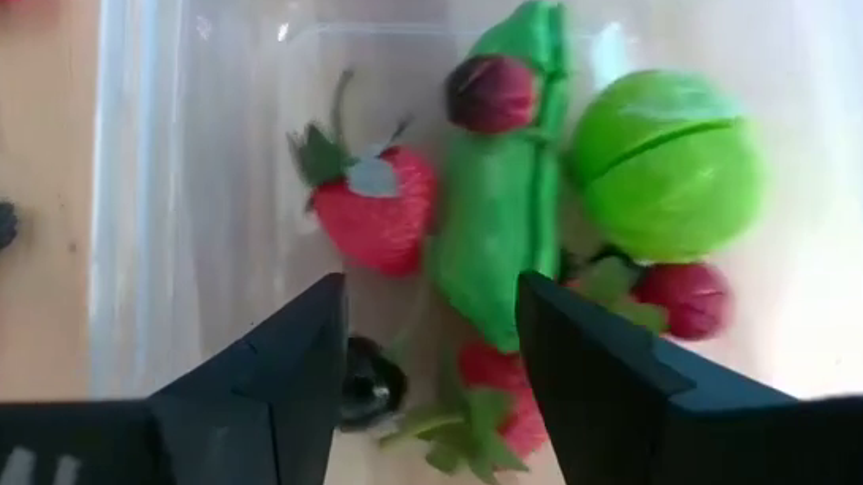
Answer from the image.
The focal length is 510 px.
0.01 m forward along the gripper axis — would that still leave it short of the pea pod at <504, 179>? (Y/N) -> Y
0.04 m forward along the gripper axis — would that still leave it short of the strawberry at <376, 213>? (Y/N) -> N
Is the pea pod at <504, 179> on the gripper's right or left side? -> Easy: right.
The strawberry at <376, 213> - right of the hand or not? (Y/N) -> N
